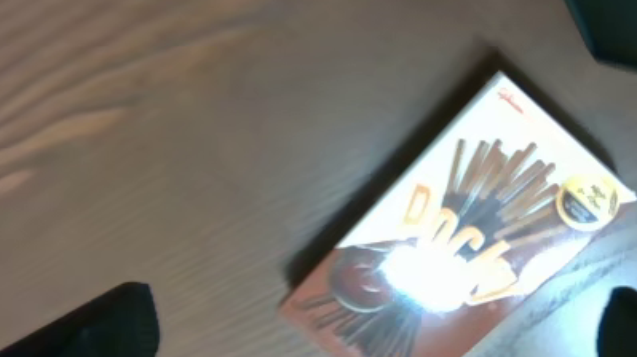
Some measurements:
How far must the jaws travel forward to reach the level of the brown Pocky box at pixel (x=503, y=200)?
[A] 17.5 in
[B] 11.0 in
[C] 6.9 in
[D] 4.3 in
D
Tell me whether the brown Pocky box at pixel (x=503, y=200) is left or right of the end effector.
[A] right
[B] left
A
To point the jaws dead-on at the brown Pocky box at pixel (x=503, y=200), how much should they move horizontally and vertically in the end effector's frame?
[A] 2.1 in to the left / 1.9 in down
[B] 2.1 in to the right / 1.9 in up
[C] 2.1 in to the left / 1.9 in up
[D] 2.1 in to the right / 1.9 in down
D
